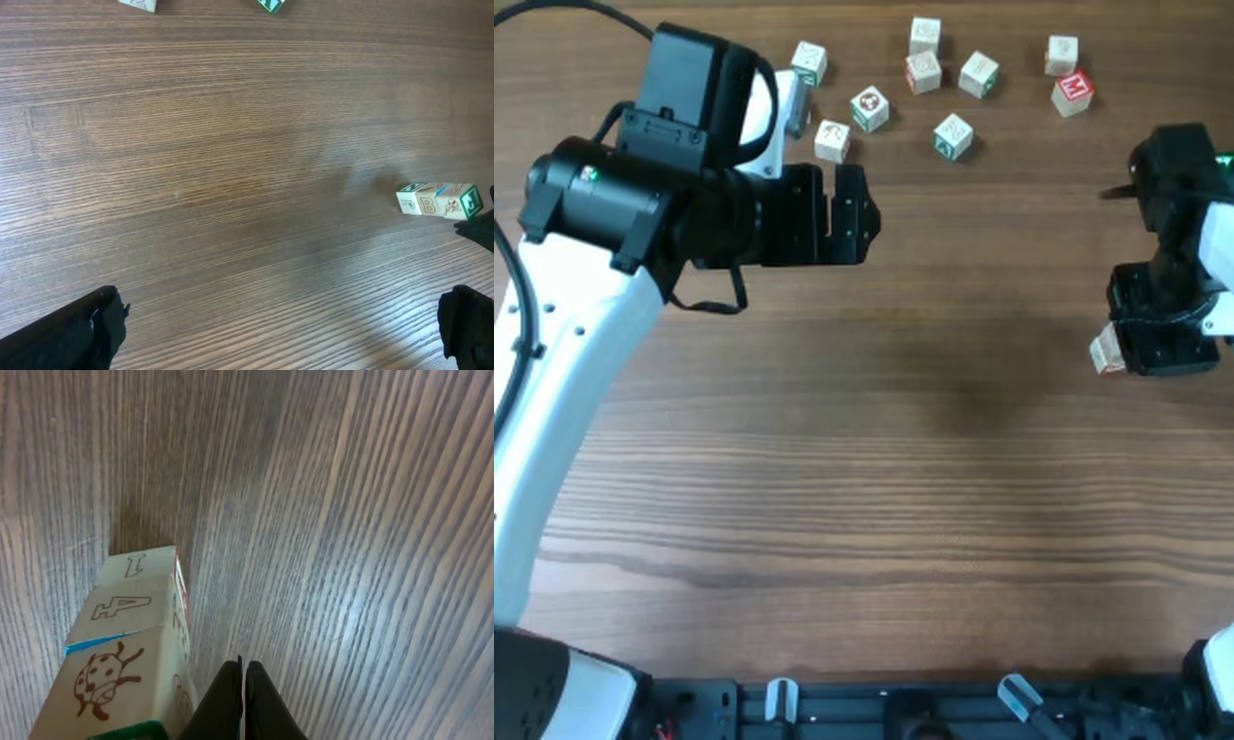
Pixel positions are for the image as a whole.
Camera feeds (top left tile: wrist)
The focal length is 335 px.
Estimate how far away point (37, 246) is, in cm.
26.9
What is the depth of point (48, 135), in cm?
27.3
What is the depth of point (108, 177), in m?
0.290
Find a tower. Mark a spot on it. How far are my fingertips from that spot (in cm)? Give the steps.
Where the fingertips would meet: at (283, 303), depth ≈ 9.5 cm
Tower: at (438, 201), depth ≈ 36.3 cm
Ahead = object depth - fingertip depth = 36.3 - 9.5 = 26.8 cm
Right of the fingertips ≈ 16.7 cm
Down from the fingertips ≈ -1.7 cm
Straight-line distance = sqrt(ahead^2 + right^2 + down^2) = sqrt(26.8^2 + 16.7^2 + (-1.7)^2) = 31.6 cm
